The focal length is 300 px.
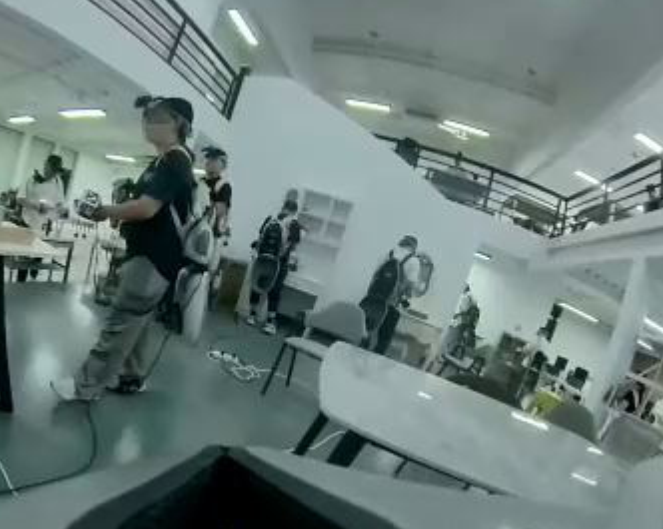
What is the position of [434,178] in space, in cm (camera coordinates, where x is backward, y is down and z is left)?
(-558.8, -151.1, -185.3)

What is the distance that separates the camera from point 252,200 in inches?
163.60

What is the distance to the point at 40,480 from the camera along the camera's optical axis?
0.51 metres

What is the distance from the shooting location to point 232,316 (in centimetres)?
344.5

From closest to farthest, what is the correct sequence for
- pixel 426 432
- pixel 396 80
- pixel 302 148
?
1. pixel 426 432
2. pixel 302 148
3. pixel 396 80

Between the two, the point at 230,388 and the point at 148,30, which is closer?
the point at 230,388

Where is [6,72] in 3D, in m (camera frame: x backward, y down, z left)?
(-2.102, -2.760, 3.787)

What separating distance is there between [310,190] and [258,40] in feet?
12.54

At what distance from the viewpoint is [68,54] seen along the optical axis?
77.61 inches

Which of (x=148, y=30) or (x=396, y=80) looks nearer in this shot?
(x=148, y=30)

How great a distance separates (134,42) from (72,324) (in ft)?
9.59

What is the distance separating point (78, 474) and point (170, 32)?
4.36m

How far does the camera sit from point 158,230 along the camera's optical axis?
107.5cm

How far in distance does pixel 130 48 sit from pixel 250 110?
7.116 feet

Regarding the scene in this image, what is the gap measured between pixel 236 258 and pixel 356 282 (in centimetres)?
164.7

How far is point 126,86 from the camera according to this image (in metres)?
2.67

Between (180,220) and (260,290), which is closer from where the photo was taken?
(180,220)

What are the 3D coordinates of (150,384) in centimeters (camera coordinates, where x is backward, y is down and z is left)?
(-139.4, 68.1, 98.3)

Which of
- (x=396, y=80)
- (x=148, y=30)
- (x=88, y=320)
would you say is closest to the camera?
(x=88, y=320)

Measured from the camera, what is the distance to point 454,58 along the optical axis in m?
5.62

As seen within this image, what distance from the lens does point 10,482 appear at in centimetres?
42.8

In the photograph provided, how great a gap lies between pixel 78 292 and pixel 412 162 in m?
5.46

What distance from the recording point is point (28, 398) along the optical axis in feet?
2.57
